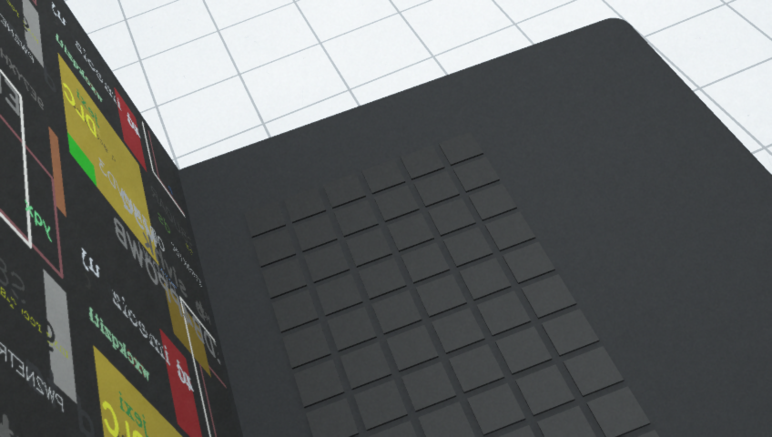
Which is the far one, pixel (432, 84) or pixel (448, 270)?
Pixel (432, 84)

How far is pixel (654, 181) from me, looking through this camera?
15.7 inches

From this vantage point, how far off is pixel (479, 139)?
17.1 inches

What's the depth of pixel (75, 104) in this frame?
12.9 inches

